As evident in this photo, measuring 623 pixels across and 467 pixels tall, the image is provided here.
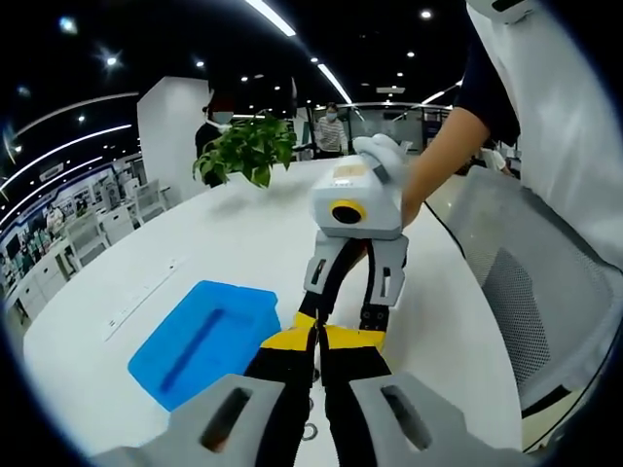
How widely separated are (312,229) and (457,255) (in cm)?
31.9

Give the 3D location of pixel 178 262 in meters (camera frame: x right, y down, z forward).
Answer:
(-0.319, 0.065, 0.399)

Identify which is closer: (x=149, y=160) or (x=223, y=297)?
(x=223, y=297)

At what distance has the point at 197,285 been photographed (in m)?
0.235

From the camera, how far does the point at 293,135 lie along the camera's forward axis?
0.720 m

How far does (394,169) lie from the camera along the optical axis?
0.144 metres

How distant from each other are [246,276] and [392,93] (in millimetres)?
6242

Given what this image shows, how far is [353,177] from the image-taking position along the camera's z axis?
144 mm

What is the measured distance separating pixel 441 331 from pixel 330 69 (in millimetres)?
4989

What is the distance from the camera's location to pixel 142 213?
6.333 ft

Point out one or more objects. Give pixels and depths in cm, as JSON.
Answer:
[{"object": "potted plant", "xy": [249, 150], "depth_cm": 62.4}]

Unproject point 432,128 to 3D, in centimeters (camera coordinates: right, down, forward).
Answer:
(324.8, -292.3, 447.7)

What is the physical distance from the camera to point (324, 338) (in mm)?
96

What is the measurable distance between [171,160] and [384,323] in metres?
3.374

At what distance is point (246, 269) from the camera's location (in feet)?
1.176

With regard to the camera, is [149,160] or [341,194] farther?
[149,160]

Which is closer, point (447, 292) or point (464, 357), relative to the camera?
point (464, 357)

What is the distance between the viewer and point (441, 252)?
32.9 centimetres
